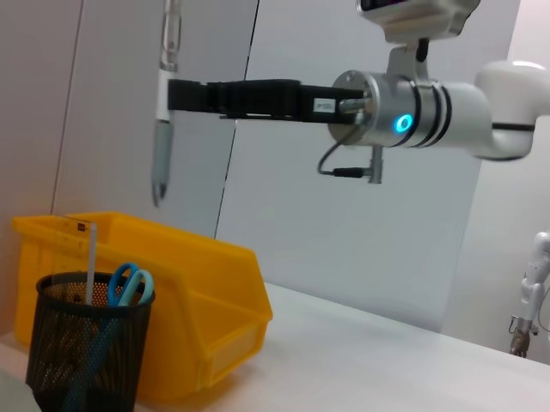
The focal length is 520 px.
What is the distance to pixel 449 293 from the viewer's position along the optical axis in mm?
815

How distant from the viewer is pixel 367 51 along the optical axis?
2.716 feet

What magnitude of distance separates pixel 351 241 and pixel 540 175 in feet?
5.977

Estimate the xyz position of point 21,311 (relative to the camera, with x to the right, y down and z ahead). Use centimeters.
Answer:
(-23.0, 9.6, 49.2)

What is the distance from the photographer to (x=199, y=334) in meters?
0.413

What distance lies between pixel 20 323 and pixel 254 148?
496 mm

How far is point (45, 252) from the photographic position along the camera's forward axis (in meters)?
0.469

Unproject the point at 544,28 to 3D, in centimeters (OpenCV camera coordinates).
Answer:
(110.8, -72.5, 212.5)

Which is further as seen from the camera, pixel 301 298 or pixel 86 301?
pixel 301 298

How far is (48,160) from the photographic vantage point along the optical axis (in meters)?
0.515

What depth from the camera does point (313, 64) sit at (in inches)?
33.63

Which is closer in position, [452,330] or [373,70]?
[373,70]

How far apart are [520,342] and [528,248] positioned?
42.8 centimetres

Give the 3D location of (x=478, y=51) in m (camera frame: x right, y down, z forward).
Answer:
(0.310, -0.234, 0.784)

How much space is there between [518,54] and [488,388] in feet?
6.198

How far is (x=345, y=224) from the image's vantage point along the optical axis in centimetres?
85.7

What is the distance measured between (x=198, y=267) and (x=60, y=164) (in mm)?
175

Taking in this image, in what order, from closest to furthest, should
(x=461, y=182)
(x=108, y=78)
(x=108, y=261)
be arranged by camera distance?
(x=108, y=261)
(x=108, y=78)
(x=461, y=182)

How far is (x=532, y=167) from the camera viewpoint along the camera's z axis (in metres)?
2.328

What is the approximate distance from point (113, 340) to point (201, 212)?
50.3 centimetres

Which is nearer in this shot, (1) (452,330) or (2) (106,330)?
(2) (106,330)

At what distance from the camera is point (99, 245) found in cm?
44.1

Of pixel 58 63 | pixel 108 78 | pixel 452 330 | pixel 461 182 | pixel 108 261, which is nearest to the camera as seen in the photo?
pixel 108 261
